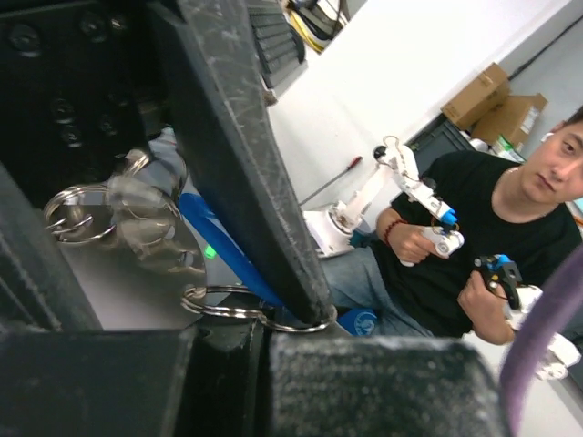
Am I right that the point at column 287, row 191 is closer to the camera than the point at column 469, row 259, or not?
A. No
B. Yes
B
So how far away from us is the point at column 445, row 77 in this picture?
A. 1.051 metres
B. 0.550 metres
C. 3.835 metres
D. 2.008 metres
D
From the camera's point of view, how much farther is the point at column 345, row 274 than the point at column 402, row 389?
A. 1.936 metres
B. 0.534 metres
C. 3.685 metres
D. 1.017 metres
D
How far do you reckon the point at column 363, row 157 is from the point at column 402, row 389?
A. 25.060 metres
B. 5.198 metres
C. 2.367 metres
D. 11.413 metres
C
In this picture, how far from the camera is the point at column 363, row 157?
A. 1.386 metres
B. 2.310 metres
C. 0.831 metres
B
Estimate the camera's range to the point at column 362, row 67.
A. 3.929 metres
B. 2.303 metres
B
